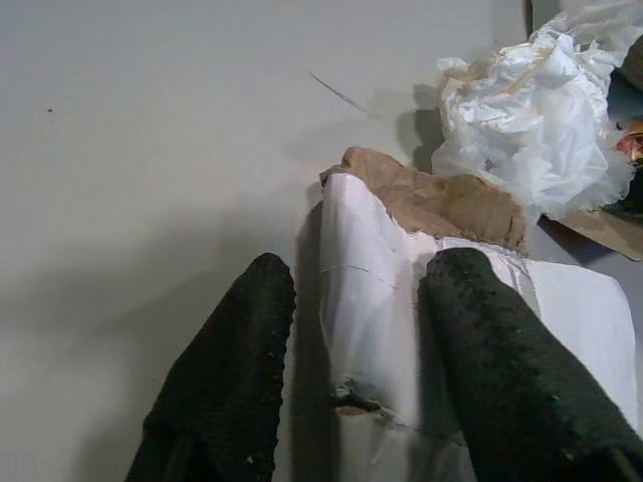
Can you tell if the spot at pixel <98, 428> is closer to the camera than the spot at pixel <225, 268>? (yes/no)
yes
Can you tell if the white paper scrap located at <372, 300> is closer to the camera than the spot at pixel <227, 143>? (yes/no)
yes
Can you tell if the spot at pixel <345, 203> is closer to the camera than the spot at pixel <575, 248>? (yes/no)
yes
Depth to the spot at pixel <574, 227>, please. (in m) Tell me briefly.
Roughly 0.130 m from the viewpoint.
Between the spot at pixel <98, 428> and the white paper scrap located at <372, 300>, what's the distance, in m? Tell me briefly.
Looks like 0.061 m.
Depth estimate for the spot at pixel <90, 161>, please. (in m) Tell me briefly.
Looks like 0.121 m.
